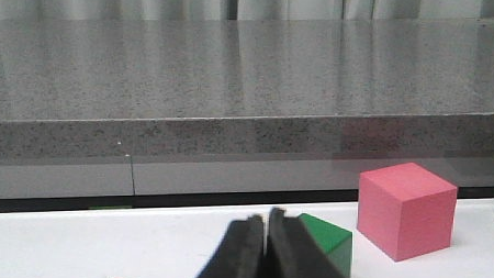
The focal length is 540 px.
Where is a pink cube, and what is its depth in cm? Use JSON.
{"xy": [406, 202], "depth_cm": 45.1}
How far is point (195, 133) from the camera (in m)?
0.536
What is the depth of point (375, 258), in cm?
47.6
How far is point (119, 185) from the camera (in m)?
0.563
